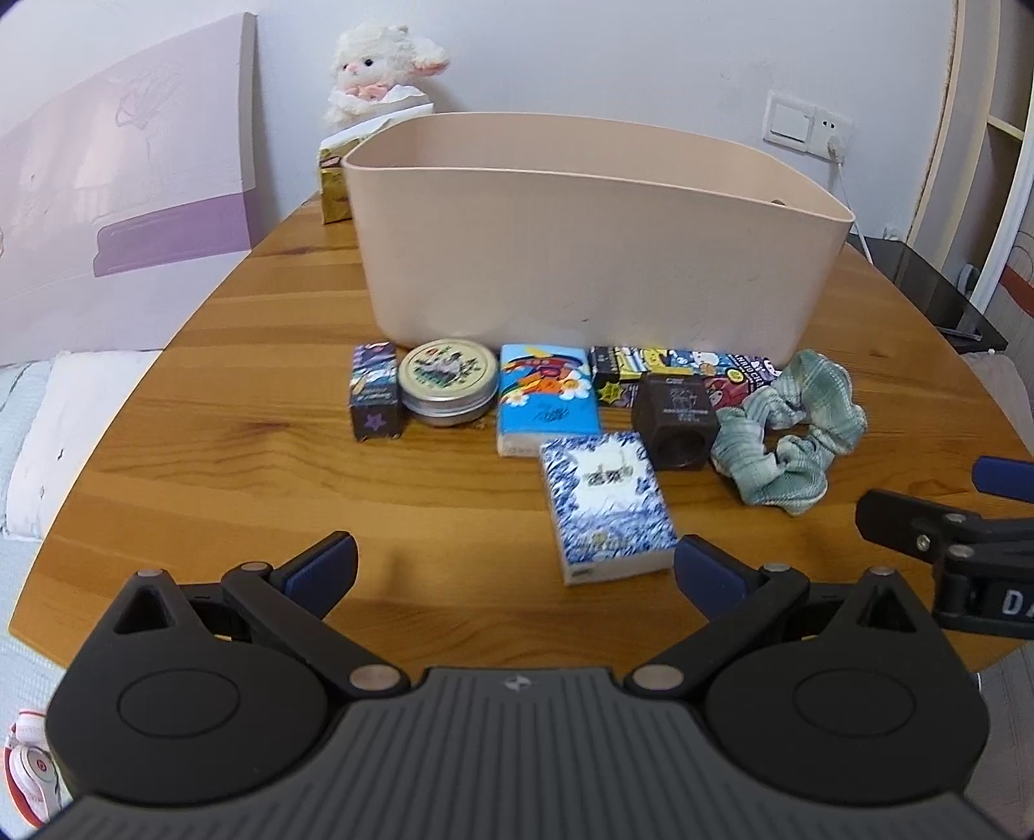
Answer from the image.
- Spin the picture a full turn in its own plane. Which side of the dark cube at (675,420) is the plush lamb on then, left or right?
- left
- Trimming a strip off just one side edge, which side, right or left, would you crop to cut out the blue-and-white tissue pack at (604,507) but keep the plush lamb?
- right
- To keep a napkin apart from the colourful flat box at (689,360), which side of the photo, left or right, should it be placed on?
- left
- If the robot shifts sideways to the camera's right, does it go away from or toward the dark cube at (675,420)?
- toward
